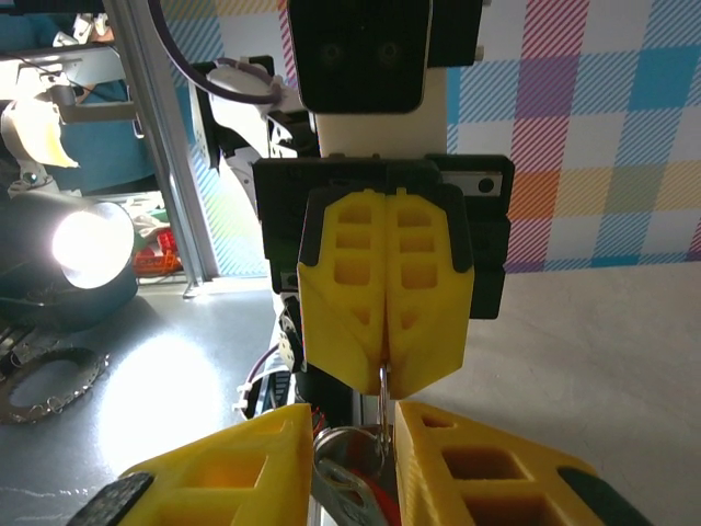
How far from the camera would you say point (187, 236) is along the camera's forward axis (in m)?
0.758

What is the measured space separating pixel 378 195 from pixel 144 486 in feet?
0.346

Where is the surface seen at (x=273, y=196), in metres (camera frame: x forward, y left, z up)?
(0.168, 0.028, 0.027)

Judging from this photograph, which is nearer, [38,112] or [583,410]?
[583,410]

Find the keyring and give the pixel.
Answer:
[385,400]

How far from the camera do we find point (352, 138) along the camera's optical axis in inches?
6.92

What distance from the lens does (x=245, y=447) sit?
71 millimetres

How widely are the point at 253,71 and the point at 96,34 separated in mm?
606

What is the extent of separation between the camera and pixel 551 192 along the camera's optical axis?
730 mm

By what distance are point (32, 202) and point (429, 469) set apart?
0.701 m

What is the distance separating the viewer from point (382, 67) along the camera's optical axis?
13.5cm

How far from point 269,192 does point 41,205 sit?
0.573 meters

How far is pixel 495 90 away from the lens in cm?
64.6

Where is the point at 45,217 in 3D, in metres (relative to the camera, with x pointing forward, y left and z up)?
(0.574, 0.404, 0.064)

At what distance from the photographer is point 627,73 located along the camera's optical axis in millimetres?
635

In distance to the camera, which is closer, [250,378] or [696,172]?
[250,378]

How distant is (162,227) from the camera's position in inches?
37.42

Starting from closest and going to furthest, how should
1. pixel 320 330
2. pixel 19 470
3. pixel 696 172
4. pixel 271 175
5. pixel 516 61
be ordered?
1. pixel 320 330
2. pixel 271 175
3. pixel 19 470
4. pixel 516 61
5. pixel 696 172

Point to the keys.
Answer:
(353,479)
